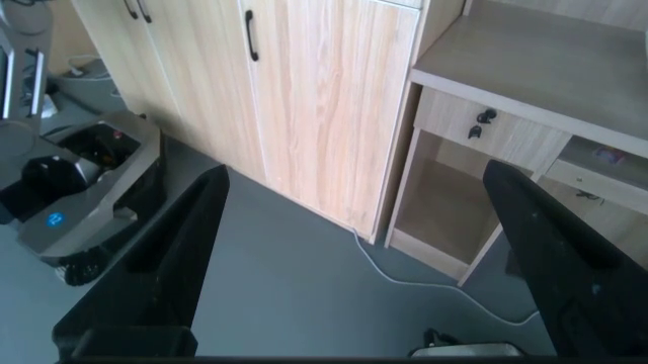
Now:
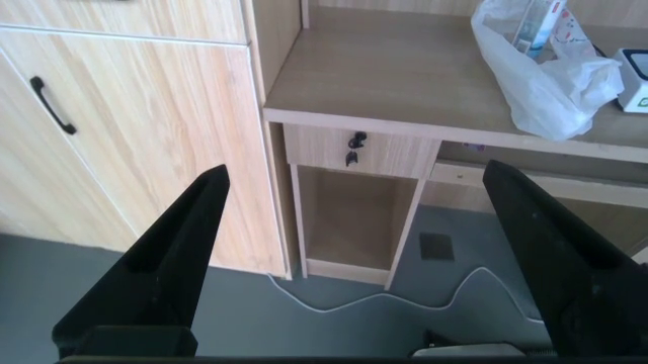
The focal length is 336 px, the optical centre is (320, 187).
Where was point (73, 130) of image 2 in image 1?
[256, 58]
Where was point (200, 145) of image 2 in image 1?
[347, 91]
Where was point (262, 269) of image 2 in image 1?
[352, 224]
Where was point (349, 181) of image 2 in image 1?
[454, 176]
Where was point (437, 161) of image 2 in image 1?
[560, 157]
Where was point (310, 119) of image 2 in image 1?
[449, 87]
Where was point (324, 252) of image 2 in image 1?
[412, 228]
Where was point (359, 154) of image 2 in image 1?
[484, 130]
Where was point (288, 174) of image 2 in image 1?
[409, 137]
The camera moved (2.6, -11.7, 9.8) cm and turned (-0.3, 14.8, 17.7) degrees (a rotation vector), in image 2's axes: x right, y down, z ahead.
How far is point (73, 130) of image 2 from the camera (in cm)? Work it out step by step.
Match in image 1: (256, 58)
Lens distortion: small
Without the rotation = (256, 58) rotated by (0.3, -14.8, -17.7) degrees = (118, 85)
Shift in x = 118 - 73 = 45 px
Pixels from centre = 118 - 320 = -202 px
Depth = (focal length · move right - pixels from centre · move ahead) / shift = (336 · 2.6 - (-202) · 9.8) / 45 = (873.6 - (-1979.6)) / 45 = 2853.2 / 45 = 63.4 cm
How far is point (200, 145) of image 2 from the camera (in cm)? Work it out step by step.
Match in image 1: (347, 91)
Lens distortion: small
Without the rotation = (347, 91) rotated by (0.3, -14.8, -17.7) degrees = (229, 97)
Shift in y = 97 - 145 = -48 px
Pixels from centre = 97 - 187 = -90 px
Depth = (focal length · move down - pixels from centre · move ahead) / shift = (336 · (-11.7) - (-90) · 9.8) / (-48) = (-3931.2 - (-882)) / (-48) = -3049.2 / (-48) = 63.5 cm
